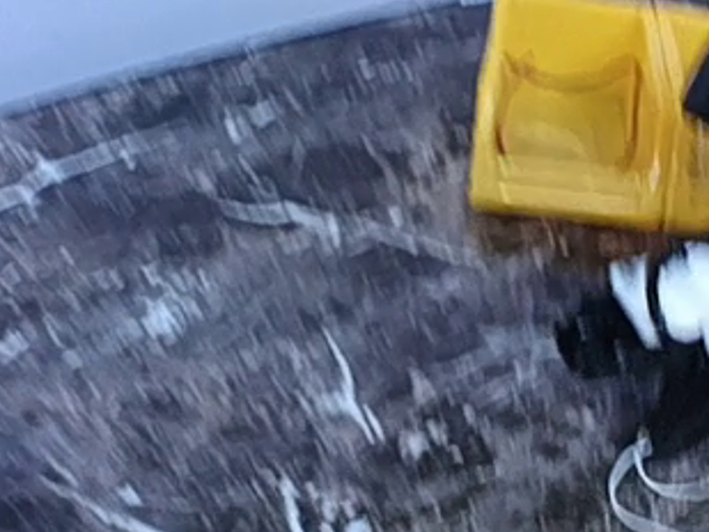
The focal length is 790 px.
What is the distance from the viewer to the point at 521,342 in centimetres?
43.3

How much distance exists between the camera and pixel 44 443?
38.6 centimetres

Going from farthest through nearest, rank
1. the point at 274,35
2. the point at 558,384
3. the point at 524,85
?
the point at 274,35, the point at 524,85, the point at 558,384

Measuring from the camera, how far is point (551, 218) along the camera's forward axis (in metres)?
0.50

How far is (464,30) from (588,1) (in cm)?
13.5

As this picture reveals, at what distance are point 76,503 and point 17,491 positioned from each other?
33 millimetres

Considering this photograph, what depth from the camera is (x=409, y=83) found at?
0.59 metres

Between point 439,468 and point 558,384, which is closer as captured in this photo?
point 439,468

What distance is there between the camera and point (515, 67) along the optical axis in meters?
0.58

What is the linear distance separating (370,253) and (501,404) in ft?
0.41

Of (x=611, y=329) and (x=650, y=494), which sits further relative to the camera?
(x=650, y=494)

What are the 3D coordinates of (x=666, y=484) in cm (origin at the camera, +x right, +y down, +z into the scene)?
(15.8, 11.5, 37.3)

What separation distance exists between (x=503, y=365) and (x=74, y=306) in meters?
0.25

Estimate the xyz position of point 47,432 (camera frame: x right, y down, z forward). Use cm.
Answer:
(-16.2, 9.1, 39.2)

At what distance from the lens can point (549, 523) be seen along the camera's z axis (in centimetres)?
36.2

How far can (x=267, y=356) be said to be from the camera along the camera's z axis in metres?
0.43

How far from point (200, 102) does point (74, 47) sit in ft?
0.41

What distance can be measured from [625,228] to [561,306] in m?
0.08

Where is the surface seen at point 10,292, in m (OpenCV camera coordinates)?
(-0.210, 0.020, 0.452)

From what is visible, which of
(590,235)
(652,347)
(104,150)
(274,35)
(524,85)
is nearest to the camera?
(652,347)

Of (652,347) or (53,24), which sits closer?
(652,347)

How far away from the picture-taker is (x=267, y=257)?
1.557 feet

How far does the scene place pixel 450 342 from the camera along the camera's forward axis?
1.426 ft
